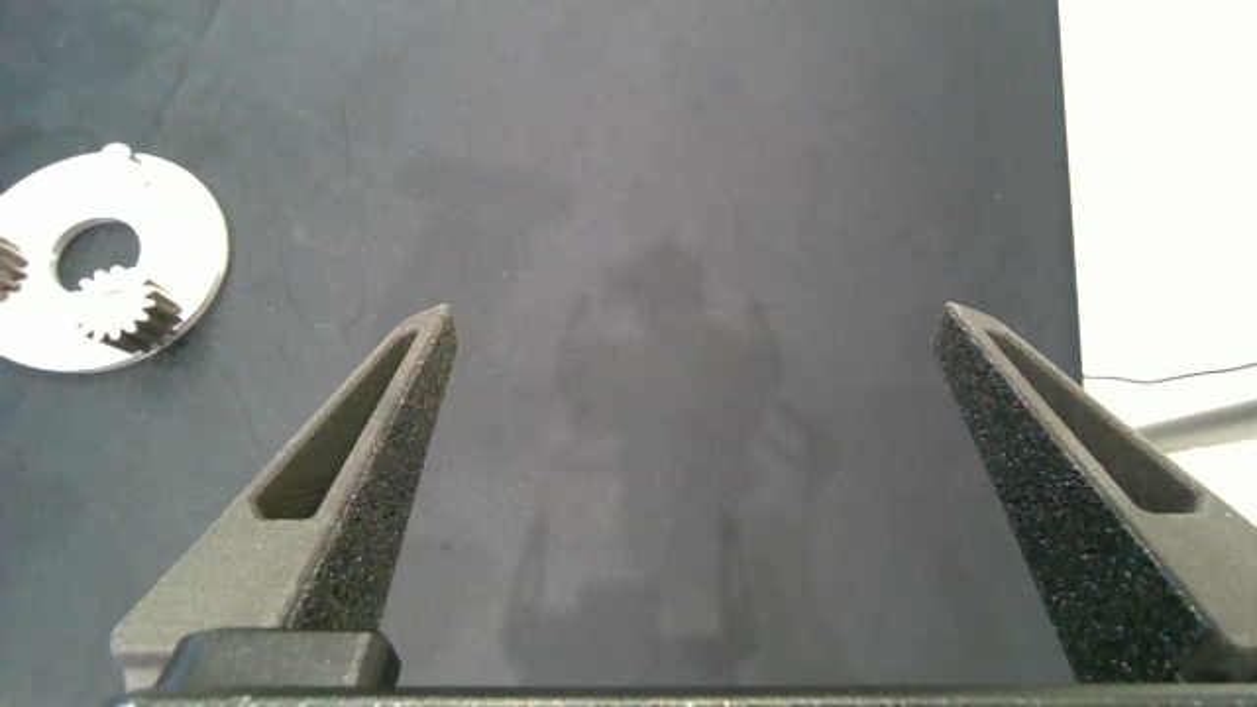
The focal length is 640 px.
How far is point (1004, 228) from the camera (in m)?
0.42
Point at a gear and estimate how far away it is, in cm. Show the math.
Pixel: (132, 313)
Opposite edges: (105, 342), (144, 279)
Size in the image = √((144 - 105)² + (342 - 279)²) = 74 px
Actual size ≈ 3.8 cm
Depth = focal length · actual size / size in the image = 640 · 3.8 / 74 = 32.9 cm
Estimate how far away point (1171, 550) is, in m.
0.07
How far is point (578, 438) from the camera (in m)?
0.36
